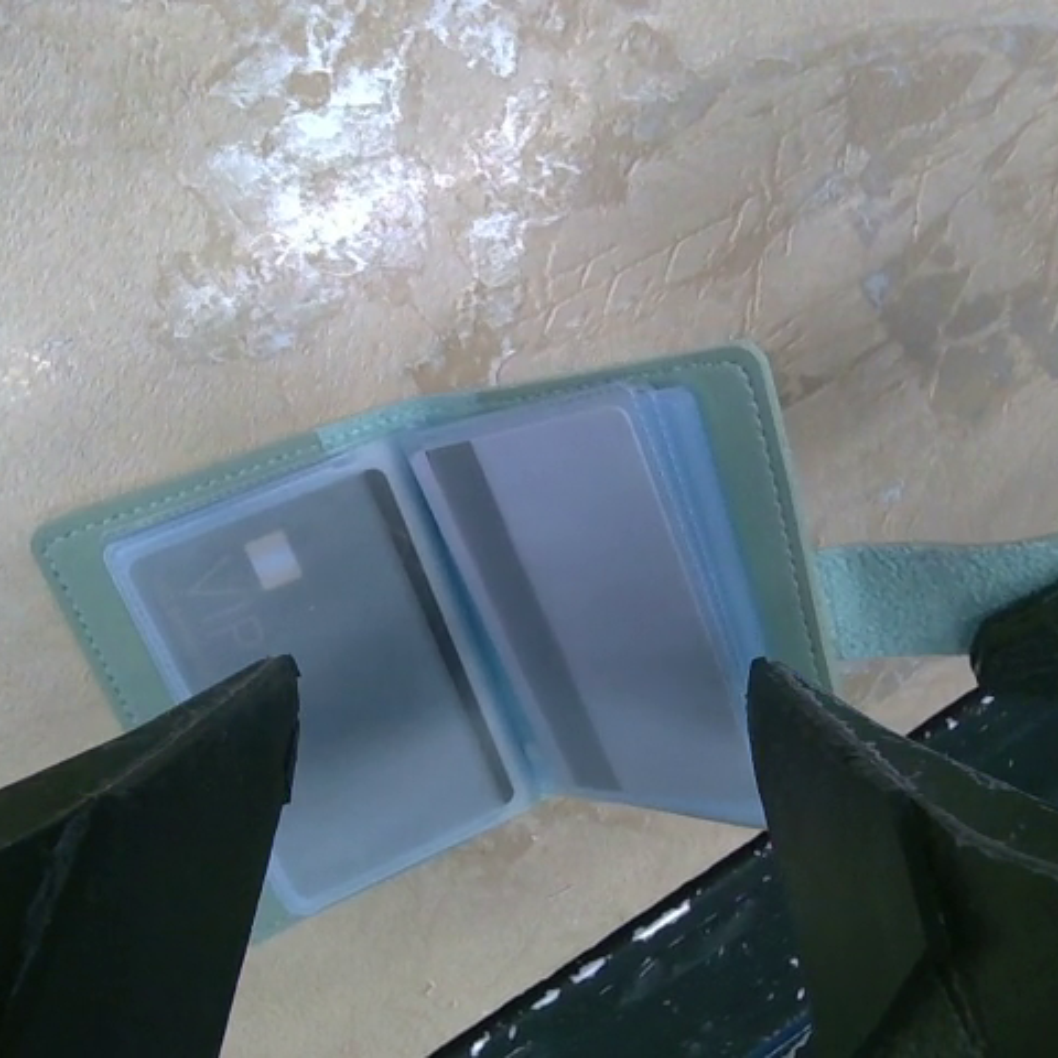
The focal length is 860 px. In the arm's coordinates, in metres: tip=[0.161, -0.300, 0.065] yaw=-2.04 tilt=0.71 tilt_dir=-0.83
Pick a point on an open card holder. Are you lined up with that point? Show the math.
Open card holder: at (426, 578)
Where the gripper would land, going straight down: (465, 605)
Offset right in the image ≈ -0.008 m
Offset up in the image ≈ 0.007 m
Image right, in the arm's axes = (cos(yaw), sin(yaw)) = (cos(-2.04), sin(-2.04)) = (-0.452, -0.892)
Image up, in the arm's axes = (-sin(yaw), cos(yaw)) = (0.892, -0.452)
Move = offset right × image right + offset up × image up = -0.008 × (-0.452, -0.892) + 0.007 × (0.892, -0.452) = (0.010, 0.004) m
Target = tip + move = (0.161, -0.300) + (0.010, 0.004) = (0.171, -0.296) m
Distance to move = √(0.010² + 0.004²) = 0.011 m
Lined up (within 0.02 m)? 0.011 < 0.02, so yes
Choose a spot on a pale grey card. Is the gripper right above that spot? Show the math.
Pale grey card: at (322, 662)
Where the gripper would land, going straight down: (465, 605)
Offset right in the image ≈ -0.032 m
Offset up in the image ≈ -0.010 m
Image right, in the arm's axes = (cos(yaw), sin(yaw)) = (cos(-2.04), sin(-2.04)) = (-0.452, -0.892)
Image up, in the arm's axes = (-sin(yaw), cos(yaw)) = (0.892, -0.452)
Move = offset right × image right + offset up × image up = -0.032 × (-0.452, -0.892) + (-0.010) × (0.892, -0.452) = (0.006, 0.033) m
Target = tip + move = (0.161, -0.300) + (0.006, 0.033) = (0.167, -0.267) m
Distance to move = √(0.006² + 0.033²) = 0.034 m
Lined up (within 0.02 m)? 0.034 ≥ 0.02, so no
